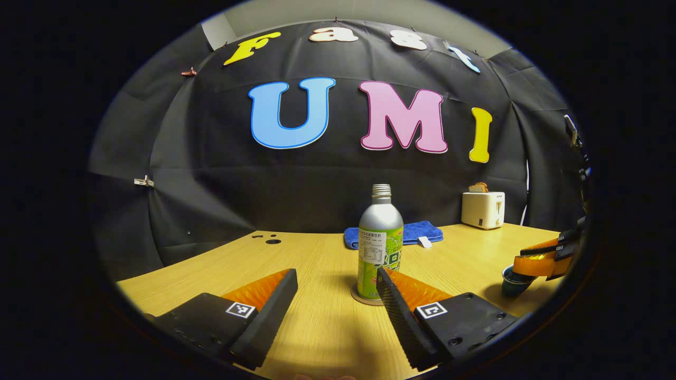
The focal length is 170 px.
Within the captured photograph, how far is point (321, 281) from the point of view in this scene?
286 millimetres

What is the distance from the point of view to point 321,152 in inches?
21.94

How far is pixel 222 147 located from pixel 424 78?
2.917 feet

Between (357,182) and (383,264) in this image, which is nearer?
(383,264)

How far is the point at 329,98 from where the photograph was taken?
506 millimetres

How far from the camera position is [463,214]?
0.629 m

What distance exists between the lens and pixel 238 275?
0.914 ft

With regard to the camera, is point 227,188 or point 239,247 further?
point 227,188

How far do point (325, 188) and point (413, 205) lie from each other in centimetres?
35.1

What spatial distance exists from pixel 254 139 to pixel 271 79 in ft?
0.970

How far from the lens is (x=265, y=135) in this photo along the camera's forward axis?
52.3cm

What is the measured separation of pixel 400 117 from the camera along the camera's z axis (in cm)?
52.2

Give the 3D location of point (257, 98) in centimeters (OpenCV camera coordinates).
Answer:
(-29.8, -40.1, 49.3)

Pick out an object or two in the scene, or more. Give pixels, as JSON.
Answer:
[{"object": "teacup", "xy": [513, 282]}, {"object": "water bottle", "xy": [378, 240]}]

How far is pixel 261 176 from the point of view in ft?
1.876

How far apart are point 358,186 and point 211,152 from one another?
1.995ft

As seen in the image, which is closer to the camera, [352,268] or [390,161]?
[352,268]

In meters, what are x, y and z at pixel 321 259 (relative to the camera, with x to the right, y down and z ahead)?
(-0.040, 0.194, 0.399)
